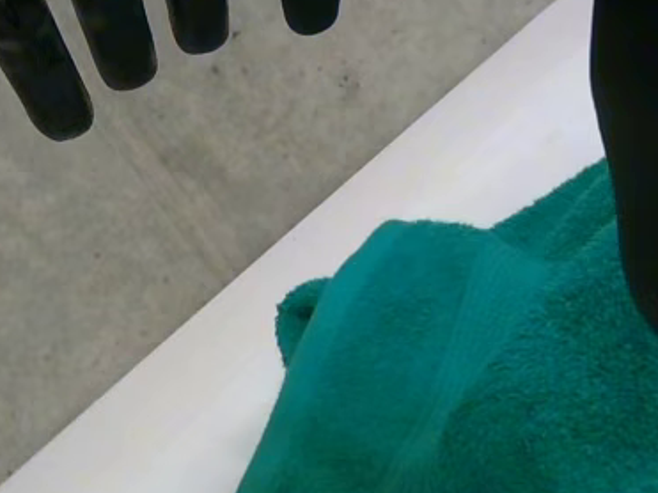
Q: Looking at this photo, what's the depth of the spot at pixel [265, 70]?
A. 24.7 inches
B. 16.2 inches
A: A. 24.7 inches
Q: What's the straight distance from the spot at pixel [188, 410] over to the spot at pixel [265, 70]?
A. 3.7 inches
B. 1.9 inches
C. 7.0 inches
D. 13.5 inches
A: D. 13.5 inches
Q: What is the distance between the camera and the spot at pixel [247, 46]?
A. 24.4 inches
B. 4.3 inches
C. 13.6 inches
D. 7.6 inches
A: A. 24.4 inches
Q: i need the depth for the spot at pixel [325, 86]
A. 48.9 inches
B. 26.1 inches
A: B. 26.1 inches
Q: I'm wondering how far the spot at pixel [325, 86] is from the spot at pixel [247, 46].
A. 3.3 inches
B. 2.1 inches
A: A. 3.3 inches
